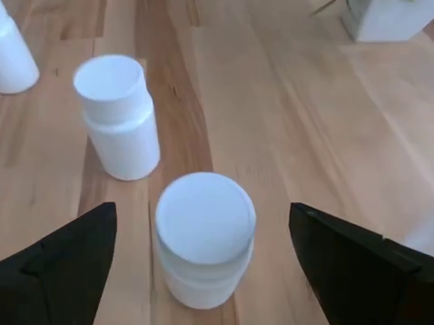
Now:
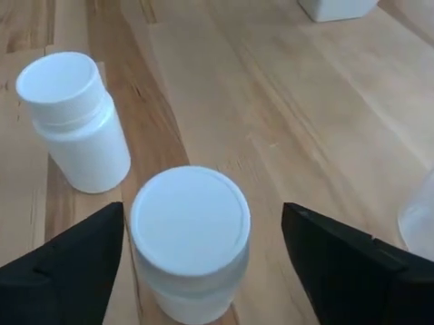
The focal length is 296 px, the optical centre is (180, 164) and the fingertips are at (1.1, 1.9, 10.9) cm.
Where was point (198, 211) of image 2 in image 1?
[212, 212]
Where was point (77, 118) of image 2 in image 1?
[120, 115]
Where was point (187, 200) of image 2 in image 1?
[204, 201]
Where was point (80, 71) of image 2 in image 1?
[128, 75]
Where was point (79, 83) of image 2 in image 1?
[126, 86]
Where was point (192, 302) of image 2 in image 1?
[198, 287]
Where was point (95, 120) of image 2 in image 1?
[135, 118]
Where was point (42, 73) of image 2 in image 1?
[96, 74]
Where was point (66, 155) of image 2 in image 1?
[106, 145]
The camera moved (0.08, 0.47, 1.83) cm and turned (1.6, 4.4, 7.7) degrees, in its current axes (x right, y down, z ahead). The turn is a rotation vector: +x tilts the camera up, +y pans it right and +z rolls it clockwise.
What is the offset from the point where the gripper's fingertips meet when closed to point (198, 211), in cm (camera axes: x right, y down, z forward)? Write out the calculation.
Same point in image 1: (212, 212)
Lens distortion: small
Without the rotation = (212, 212) rotated by (-1.6, -4.4, -7.7) degrees = (196, 217)
Shift in y = 217 - 211 = 6 px, too small to triangulate
Estimated depth ≈ 8.7 cm
Right of the camera = (x - centre x) × depth / focal length = (198 - 180) × 8.7 / 296 = 0.5 cm
Down from the camera = (y - centre y) × depth / focal length = (211 - 164) × 8.7 / 296 = 1.4 cm
From the fingertips = (right, down, depth) - fingertips = (0.5, 1.4, 8.7) - (1.1, 1.9, 10.9) = (-0.6, -0.5, -2.2) cm
Would the fingertips close on that exact spot? maybe
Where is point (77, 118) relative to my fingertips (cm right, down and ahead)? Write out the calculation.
Same point in image 1: (120, 115)
Lens distortion: small
Without the rotation = (120, 115) rotated by (-1.6, -4.4, -7.7) degrees = (91, 133)
Shift in y = 133 - 118 = 15 px
Pixels from centre = 133 - 164 = -31 px
Depth = (focal length × move down - pixels from centre × move ahead) / shift = (296 × 0.47 - (-31) × 1.83) / 15 = (139.12 - (-56.73)) / 15 = 195.85 / 15 = 13.1 cm
Right of the camera = (x - centre x) × depth / focal length = (77 - 180) × 13.1 / 296 = -4.6 cm
Down from the camera = (y - centre y) × depth / focal length = (118 - 164) × 13.1 / 296 = -2.0 cm
From the fingertips = (right, down, depth) - fingertips = (-4.6, -2.0, 13.1) - (1.1, 1.9, 10.9) = (-5.7, -3.9, 2.2) cm
Would the fingertips close on that exact spot? no
